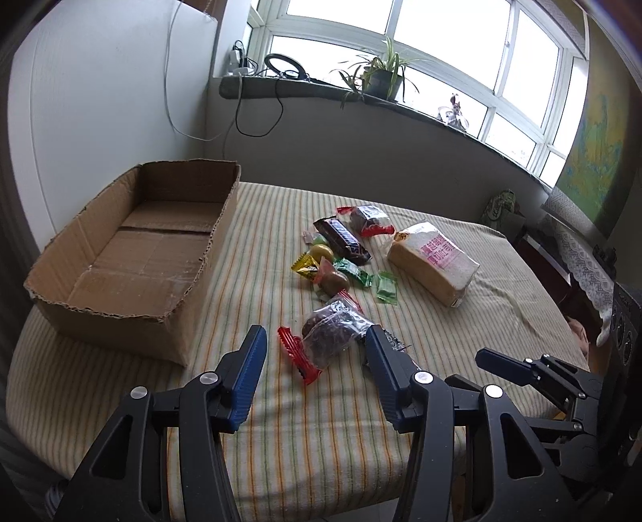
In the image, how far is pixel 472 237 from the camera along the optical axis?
1.385 ft

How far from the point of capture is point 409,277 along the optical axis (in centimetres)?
28.8

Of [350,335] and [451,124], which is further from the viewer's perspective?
[451,124]

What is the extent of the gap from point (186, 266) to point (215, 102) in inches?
24.88

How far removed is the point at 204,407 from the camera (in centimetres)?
6.3

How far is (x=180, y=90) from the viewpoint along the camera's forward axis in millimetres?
405

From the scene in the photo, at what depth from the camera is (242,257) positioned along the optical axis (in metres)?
0.256

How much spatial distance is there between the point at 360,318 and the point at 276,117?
671 mm

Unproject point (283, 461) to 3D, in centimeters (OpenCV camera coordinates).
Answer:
(-2.1, 12.2, 11.9)

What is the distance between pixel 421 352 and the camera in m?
0.205

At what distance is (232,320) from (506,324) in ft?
1.091

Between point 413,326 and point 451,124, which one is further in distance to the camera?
point 451,124

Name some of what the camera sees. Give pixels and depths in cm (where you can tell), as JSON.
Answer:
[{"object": "yellow ball-shaped sweet", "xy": [321, 252], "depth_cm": 26.6}, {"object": "yellow-wrapped candy", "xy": [306, 266], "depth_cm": 24.6}, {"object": "window sill", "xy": [304, 91]}, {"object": "potted plant", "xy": [381, 76], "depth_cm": 56.7}, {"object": "open cardboard box", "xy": [133, 257], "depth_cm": 21.4}]

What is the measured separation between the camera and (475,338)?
0.228 m

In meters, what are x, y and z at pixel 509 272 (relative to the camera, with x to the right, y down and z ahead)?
(0.367, 0.009, 0.364)

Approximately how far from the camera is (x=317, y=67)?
1068 mm

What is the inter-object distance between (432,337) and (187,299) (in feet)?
0.715
